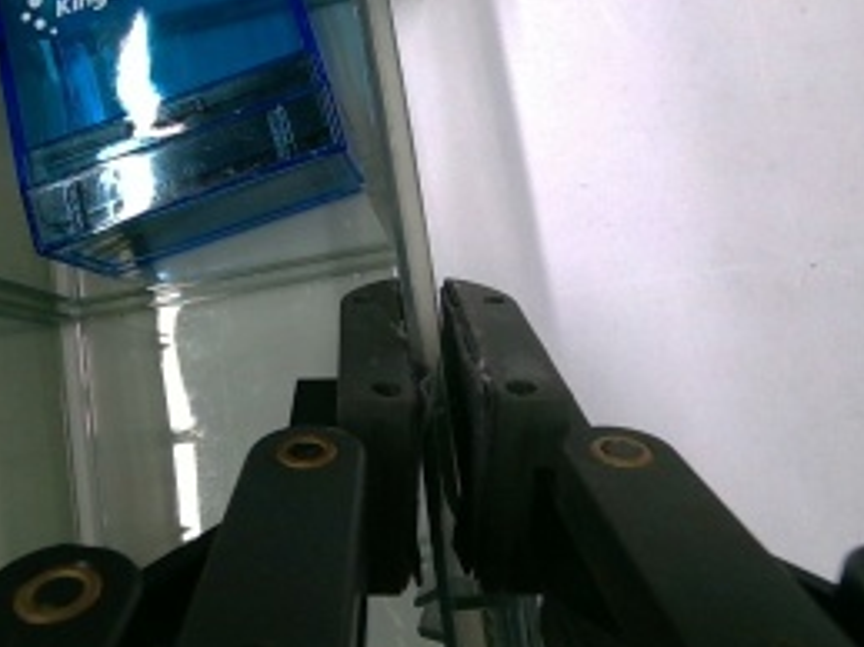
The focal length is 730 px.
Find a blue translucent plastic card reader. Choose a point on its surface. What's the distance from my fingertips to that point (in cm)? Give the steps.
Where the fingertips would meet: at (439, 384), depth ≈ 11.2 cm
Blue translucent plastic card reader: at (168, 101), depth ≈ 10.7 cm
Forward = object depth − fingertip depth = 10.7 − 11.2 = -0.5 cm
Right of the fingertips ≈ -4.1 cm
Down from the fingertips ≈ -4.2 cm
Straight-line distance = √(forward² + right² + down²) = √((-0.5)² + (-4.1)² + (-4.2)²) = 5.9 cm
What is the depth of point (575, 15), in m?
0.121
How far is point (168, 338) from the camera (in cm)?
12.7
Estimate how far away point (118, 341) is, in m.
0.128
